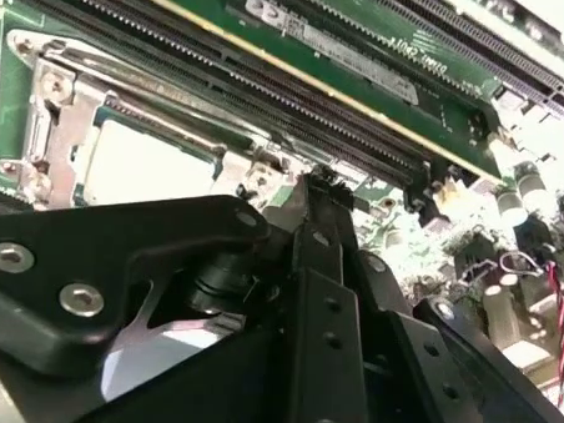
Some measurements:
Operator: Need depth of the cover at pixel [59, 135] from the camera.
A: 0.239 m
B: 0.161 m
Robot: B
Operator: Work out which of the surface at [368, 303] and the surface at [458, 261] is closer to the camera.
A: the surface at [458, 261]
B: the surface at [368, 303]
Robot: B
Operator: How far does the surface at [298, 307] lie from the point of view of this shot?
A: 0.133 m
B: 0.086 m
Robot: B
Operator: Distance from camera to the surface at [182, 21]: does it exceed 0.08 m?
A: No
B: Yes
Robot: B
